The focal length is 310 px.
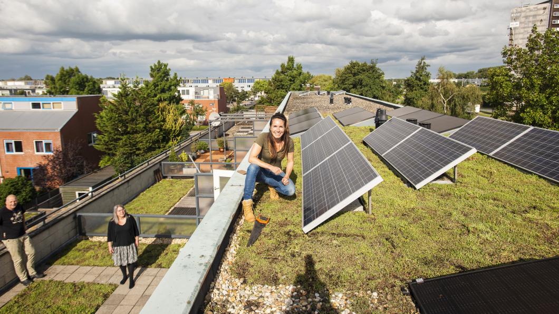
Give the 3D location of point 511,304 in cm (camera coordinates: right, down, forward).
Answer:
(255, 163, 338)

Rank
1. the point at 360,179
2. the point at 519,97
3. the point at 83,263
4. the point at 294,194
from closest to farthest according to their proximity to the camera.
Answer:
the point at 360,179 → the point at 294,194 → the point at 83,263 → the point at 519,97

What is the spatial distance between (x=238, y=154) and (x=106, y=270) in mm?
13856

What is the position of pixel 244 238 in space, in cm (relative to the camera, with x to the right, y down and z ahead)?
(-65, 153, 575)

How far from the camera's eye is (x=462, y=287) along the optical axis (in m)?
3.85

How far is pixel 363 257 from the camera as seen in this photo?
495 centimetres

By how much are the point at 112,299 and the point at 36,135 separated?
35570mm

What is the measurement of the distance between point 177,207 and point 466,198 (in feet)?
60.1

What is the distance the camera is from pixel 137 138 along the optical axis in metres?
35.8

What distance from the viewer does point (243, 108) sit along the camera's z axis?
77.9 meters

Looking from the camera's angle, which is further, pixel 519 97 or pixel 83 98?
pixel 83 98

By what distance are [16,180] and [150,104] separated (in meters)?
16.0

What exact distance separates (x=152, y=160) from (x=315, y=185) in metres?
26.5

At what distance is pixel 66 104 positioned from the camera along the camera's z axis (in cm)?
3884

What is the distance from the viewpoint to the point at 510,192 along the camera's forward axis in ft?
25.3

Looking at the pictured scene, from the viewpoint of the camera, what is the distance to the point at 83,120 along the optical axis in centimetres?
4000

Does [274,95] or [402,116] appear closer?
[402,116]

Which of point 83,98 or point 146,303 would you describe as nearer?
point 146,303

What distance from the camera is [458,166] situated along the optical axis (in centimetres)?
997

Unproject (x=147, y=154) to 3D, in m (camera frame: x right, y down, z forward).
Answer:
(-15.50, -0.34, 36.16)

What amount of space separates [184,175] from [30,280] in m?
17.7

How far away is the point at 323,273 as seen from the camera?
458 cm

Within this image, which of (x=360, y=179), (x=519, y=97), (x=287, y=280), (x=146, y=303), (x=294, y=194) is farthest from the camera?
(x=519, y=97)
